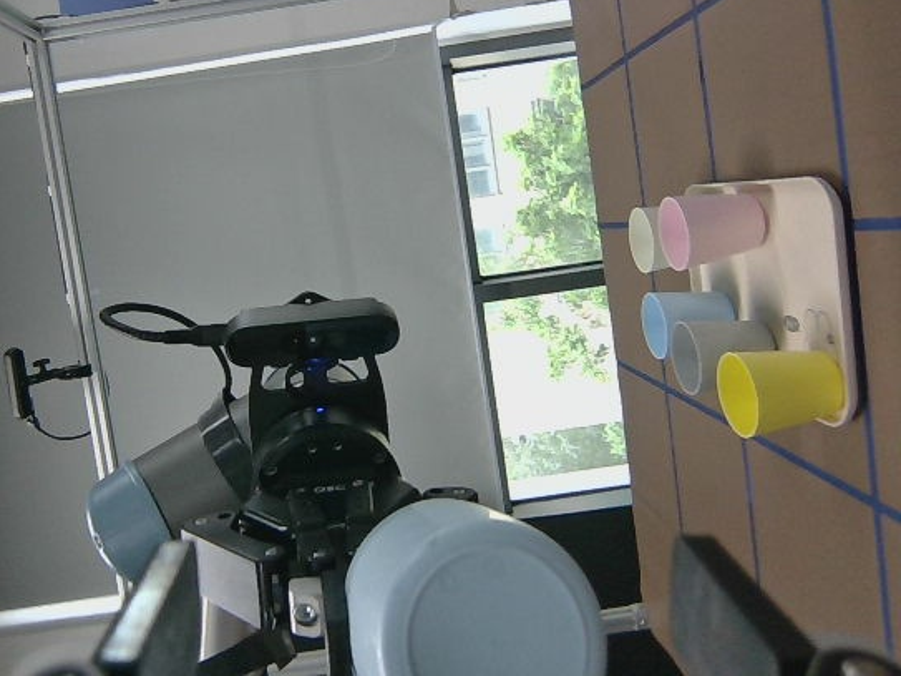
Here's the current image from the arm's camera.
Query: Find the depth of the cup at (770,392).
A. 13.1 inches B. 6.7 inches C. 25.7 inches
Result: C.
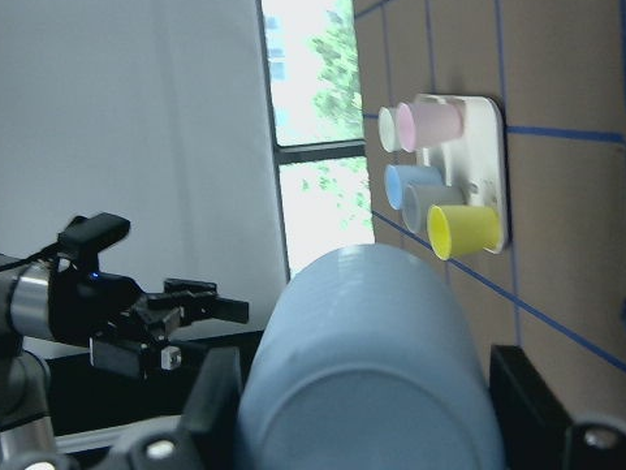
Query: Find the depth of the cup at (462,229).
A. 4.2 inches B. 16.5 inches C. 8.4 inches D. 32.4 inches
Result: D.
